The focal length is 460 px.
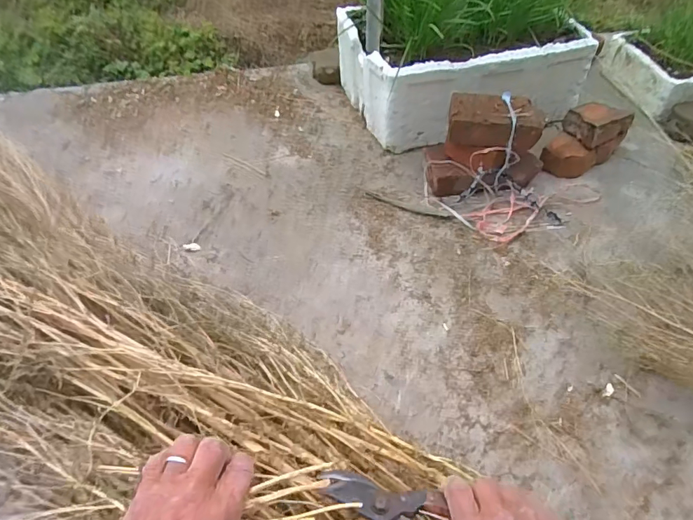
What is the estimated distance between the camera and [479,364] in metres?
0.665

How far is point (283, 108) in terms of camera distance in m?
1.172

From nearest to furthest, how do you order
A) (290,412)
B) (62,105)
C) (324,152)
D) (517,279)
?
(290,412) < (517,279) < (324,152) < (62,105)

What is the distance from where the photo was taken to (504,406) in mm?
617

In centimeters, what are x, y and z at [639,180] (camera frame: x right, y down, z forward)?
(65.4, -17.8, 98.2)

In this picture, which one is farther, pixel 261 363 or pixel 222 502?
pixel 261 363

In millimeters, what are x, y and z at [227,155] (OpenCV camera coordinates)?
(-258, -230, 1046)

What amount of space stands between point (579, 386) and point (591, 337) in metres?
0.094

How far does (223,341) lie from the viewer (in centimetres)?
47.6

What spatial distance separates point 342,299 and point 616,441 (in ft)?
1.439

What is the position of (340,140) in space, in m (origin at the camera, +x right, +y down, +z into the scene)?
(-0.012, -0.277, 1.080)

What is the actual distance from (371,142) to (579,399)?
0.703 metres

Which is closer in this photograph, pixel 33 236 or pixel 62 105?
pixel 33 236

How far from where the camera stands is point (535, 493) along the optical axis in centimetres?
54.6

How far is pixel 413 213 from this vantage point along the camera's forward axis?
2.945 feet

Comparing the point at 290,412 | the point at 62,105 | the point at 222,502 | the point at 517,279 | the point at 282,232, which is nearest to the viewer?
the point at 222,502

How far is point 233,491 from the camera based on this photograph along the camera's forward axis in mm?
320

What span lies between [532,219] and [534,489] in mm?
494

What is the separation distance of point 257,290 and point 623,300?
1.939 ft

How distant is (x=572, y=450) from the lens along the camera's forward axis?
571 mm

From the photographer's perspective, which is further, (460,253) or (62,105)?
(62,105)

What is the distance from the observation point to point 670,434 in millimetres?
575

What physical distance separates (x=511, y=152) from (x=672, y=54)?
1.920 feet
